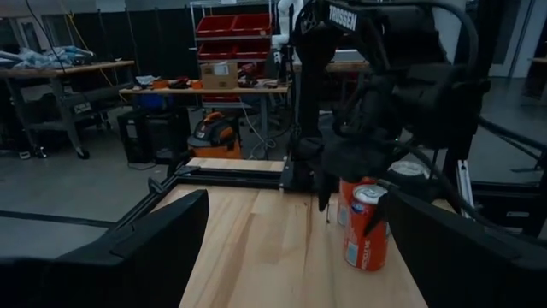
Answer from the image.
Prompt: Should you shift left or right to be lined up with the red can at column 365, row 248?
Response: Right.

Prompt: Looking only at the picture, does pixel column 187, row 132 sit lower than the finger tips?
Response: No.

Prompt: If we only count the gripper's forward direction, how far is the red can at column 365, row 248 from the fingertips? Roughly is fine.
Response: 25 centimeters.

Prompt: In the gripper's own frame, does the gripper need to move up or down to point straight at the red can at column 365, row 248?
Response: Down.

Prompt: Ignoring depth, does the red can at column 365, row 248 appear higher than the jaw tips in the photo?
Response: No.

